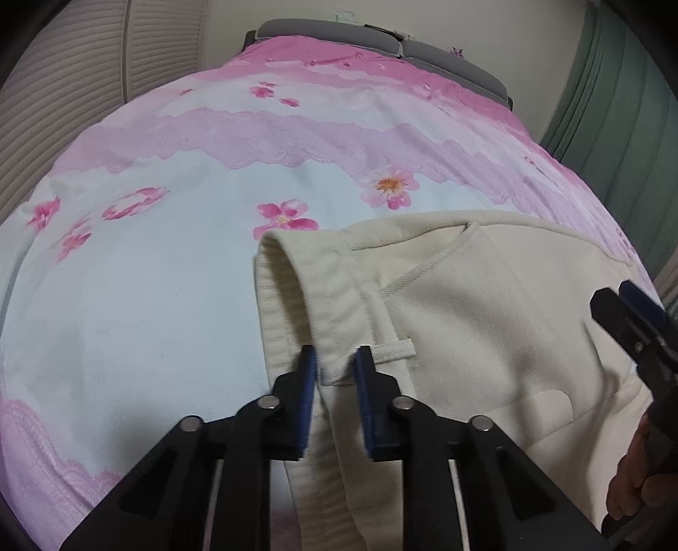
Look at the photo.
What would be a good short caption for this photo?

Gripper with cream garment on a bed

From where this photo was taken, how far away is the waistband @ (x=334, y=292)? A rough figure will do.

Its depth is about 123 mm.

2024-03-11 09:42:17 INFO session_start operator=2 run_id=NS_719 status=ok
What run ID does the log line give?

NS_719

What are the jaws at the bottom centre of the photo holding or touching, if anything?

They are at the top edge of a cream piece of clothing, near a belt loop.

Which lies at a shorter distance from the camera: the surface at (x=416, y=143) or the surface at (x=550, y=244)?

That's the surface at (x=550, y=244).

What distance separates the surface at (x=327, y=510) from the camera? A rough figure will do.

83 mm from the camera.

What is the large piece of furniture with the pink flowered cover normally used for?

Sleeping on

